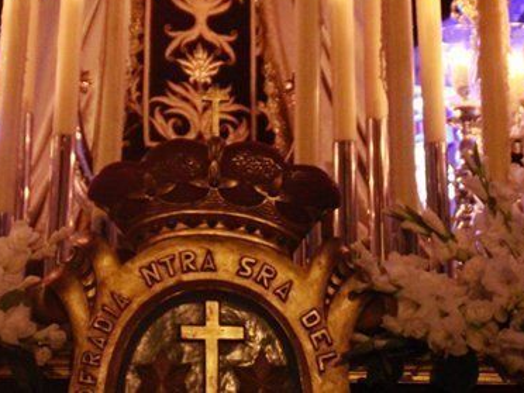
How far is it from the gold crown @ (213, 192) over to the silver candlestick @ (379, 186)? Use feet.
2 ft

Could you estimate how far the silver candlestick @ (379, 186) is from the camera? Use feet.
15 ft

